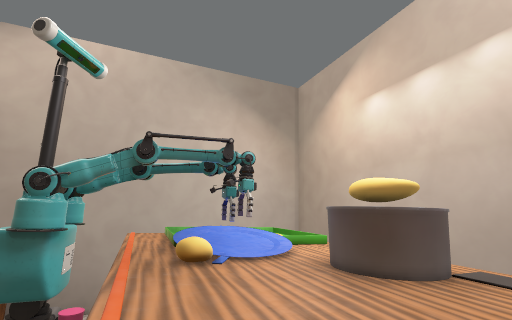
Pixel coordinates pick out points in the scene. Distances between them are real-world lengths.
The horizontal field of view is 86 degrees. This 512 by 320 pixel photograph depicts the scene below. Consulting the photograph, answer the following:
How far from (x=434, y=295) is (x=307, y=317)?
353 mm

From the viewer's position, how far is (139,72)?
9.507 feet

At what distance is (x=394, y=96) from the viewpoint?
220.4cm

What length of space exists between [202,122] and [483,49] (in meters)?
2.433

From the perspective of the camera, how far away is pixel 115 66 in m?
2.815

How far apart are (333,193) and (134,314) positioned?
8.291 feet

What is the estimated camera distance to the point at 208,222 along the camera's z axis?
9.602 feet

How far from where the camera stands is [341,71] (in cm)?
285.7

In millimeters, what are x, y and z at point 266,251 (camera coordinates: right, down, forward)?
(43, 379, 1141)

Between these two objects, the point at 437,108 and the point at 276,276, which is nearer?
the point at 276,276

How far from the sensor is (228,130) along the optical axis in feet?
10.434

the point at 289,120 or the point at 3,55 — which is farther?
the point at 289,120

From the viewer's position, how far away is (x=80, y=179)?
1003 millimetres

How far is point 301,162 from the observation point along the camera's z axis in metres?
3.412

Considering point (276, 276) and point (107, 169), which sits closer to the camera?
point (276, 276)

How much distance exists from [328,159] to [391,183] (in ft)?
6.719

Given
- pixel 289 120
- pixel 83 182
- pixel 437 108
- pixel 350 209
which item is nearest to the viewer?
pixel 350 209

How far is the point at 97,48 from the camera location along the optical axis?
2.776 meters

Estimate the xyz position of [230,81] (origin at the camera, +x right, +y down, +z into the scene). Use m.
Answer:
(-0.304, -0.937, 3.290)

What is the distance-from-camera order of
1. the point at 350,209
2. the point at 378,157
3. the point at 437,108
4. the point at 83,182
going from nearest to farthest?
the point at 350,209, the point at 83,182, the point at 437,108, the point at 378,157

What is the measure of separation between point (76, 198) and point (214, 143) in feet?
6.146

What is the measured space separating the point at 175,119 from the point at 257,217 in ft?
4.647

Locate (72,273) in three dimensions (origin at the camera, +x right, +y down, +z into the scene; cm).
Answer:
(-160.1, 99.0, 240.6)
